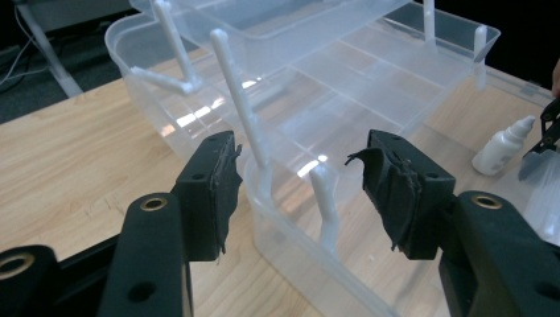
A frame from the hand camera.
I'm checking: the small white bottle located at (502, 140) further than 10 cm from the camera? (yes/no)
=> Yes.
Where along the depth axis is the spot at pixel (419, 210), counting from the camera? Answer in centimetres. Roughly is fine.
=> 8 cm.
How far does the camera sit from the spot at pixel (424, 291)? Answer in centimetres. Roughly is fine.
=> 26 cm.
